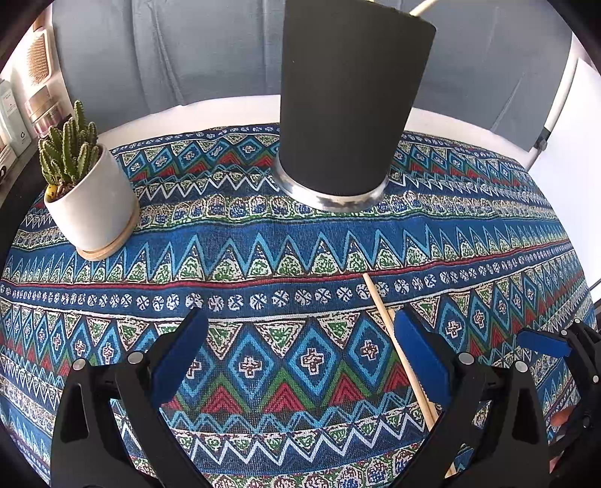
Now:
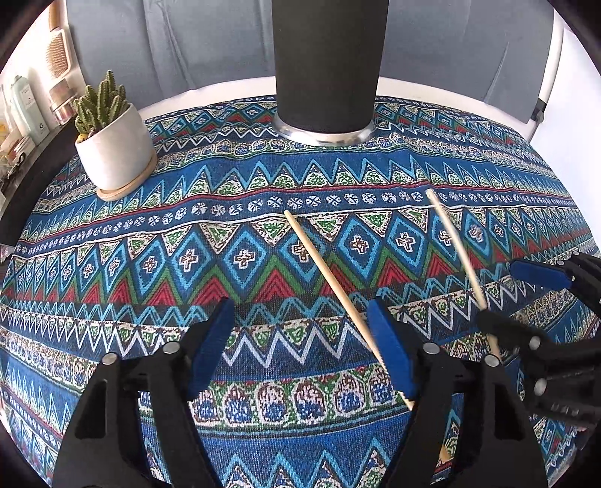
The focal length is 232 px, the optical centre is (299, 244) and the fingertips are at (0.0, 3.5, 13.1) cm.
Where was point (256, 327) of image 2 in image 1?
[267, 435]
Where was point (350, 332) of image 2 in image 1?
[355, 435]
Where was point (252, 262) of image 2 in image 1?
[259, 371]
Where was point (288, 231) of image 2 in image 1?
[296, 337]
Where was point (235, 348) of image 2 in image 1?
[249, 450]
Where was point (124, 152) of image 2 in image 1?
[100, 211]
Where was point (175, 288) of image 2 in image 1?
[179, 393]
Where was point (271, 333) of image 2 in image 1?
[282, 440]
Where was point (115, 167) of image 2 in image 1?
[92, 228]
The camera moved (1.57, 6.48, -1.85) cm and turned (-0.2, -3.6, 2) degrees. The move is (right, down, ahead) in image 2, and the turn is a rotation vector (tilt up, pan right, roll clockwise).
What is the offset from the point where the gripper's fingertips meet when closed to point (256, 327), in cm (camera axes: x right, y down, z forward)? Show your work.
Same point in image 1: (267, 435)
Lens distortion: too large to triangulate
Depth ~ 11.8 cm
Right of the camera ~ -2.4 cm
Down from the camera ~ 4.5 cm
Offset = (right, down, depth) - fingertips = (-2.4, 4.5, 11.8) - (0.0, 3.5, 13.1) = (-2.4, 1.0, -1.3) cm
If I closed now, would that point be between the fingertips? maybe
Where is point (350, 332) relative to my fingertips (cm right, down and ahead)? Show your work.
Same point in image 1: (355, 435)
Lens distortion: too large to triangulate
Depth ~ 11.6 cm
Right of the camera ~ 2.7 cm
Down from the camera ~ 4.7 cm
Offset = (right, down, depth) - fingertips = (2.7, 4.7, 11.6) - (0.0, 3.5, 13.1) = (2.7, 1.2, -1.5) cm
If I closed now, would that point be between the fingertips? maybe
